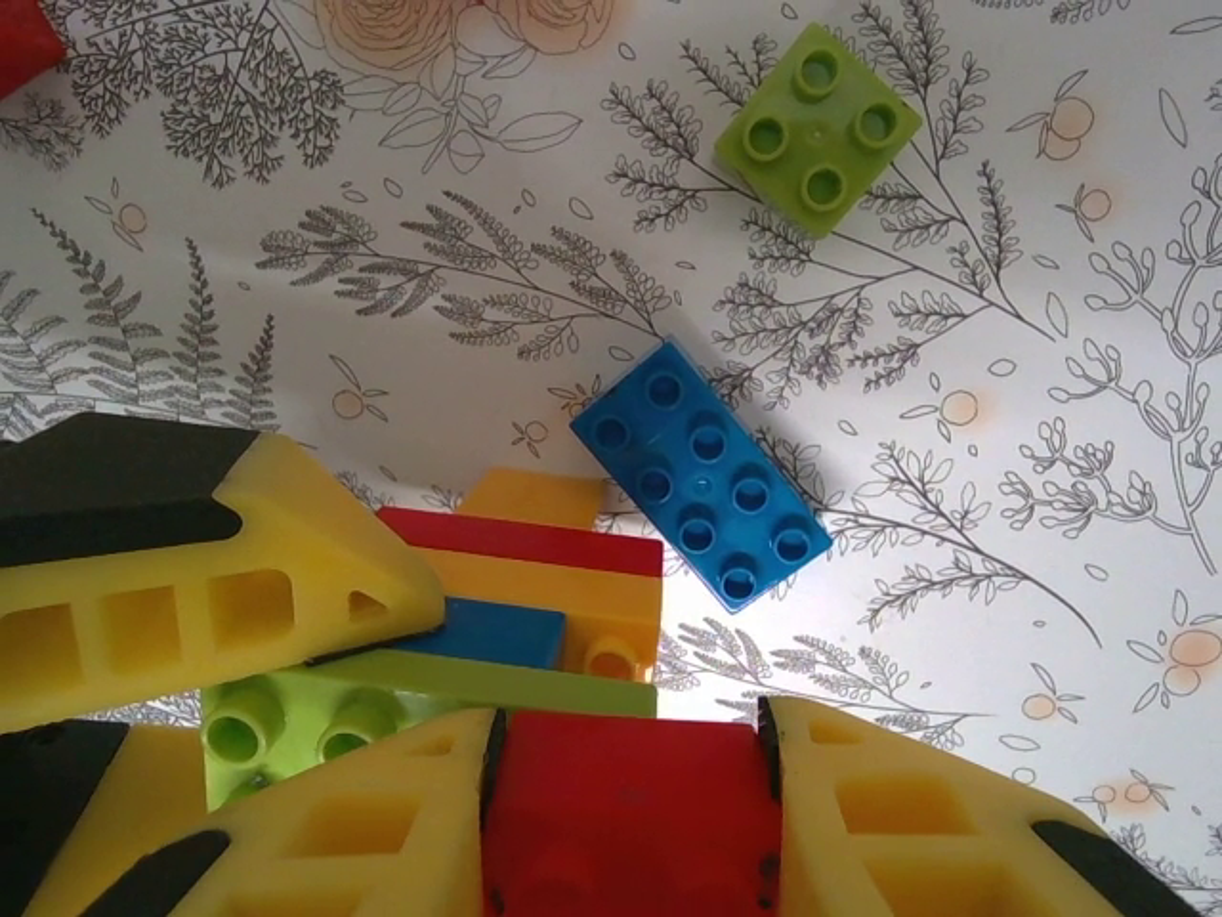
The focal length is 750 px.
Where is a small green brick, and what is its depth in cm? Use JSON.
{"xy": [821, 128], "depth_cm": 15.6}
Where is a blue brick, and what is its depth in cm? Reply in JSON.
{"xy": [659, 428], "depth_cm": 17.6}
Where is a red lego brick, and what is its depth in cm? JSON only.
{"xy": [617, 812], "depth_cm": 7.5}
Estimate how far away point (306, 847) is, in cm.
6.6
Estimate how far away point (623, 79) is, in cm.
17.5
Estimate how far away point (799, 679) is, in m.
0.211
